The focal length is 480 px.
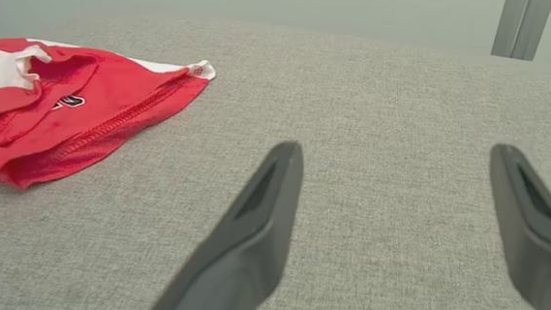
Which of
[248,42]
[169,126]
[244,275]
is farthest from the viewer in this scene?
[248,42]

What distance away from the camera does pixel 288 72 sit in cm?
38.4

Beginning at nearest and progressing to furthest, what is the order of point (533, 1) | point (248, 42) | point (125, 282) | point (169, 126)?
point (125, 282)
point (169, 126)
point (248, 42)
point (533, 1)

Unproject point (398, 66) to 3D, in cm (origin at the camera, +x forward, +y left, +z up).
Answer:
(40.2, -10.7, 7.9)

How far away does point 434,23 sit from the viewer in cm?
73.0

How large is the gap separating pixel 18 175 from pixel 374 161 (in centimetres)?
19.4

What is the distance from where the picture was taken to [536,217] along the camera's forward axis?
2.98 inches

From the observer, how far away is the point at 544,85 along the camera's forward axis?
38.3 centimetres

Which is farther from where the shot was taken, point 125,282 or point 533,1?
point 533,1

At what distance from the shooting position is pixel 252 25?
1.581 feet

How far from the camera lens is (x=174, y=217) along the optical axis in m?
0.262

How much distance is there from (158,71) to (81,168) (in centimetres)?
10.6

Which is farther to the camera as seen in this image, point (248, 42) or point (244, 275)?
point (248, 42)

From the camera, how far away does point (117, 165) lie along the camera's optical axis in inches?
11.66

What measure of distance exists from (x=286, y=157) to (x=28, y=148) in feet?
0.735

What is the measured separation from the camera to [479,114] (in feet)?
1.089

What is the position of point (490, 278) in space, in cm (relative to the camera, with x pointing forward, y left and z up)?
(21.9, -10.5, -6.2)

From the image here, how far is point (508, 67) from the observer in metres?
0.418

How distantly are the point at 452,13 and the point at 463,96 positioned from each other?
423 millimetres

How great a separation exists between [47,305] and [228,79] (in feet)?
0.660

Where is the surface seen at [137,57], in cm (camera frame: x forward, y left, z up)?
(41.1, 10.9, 8.0)

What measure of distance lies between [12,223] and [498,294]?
0.794 ft
